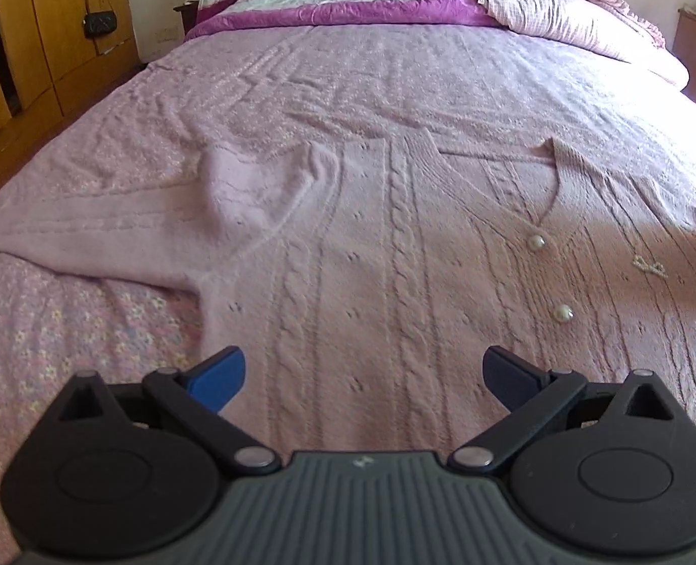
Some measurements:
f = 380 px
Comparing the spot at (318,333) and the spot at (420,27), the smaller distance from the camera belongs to the spot at (318,333).
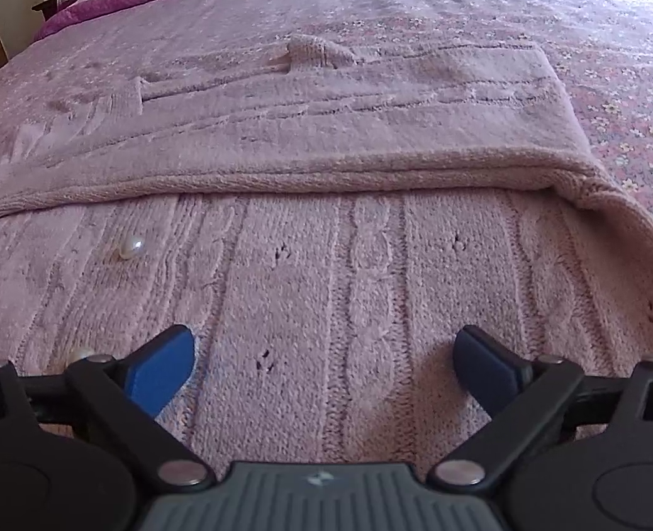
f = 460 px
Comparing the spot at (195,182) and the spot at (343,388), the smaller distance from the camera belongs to the spot at (343,388).
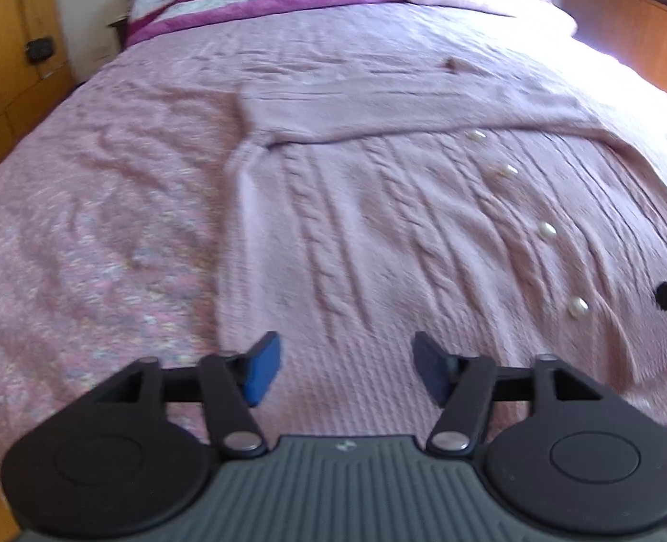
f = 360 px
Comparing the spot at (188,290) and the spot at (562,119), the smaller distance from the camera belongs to the spot at (188,290).
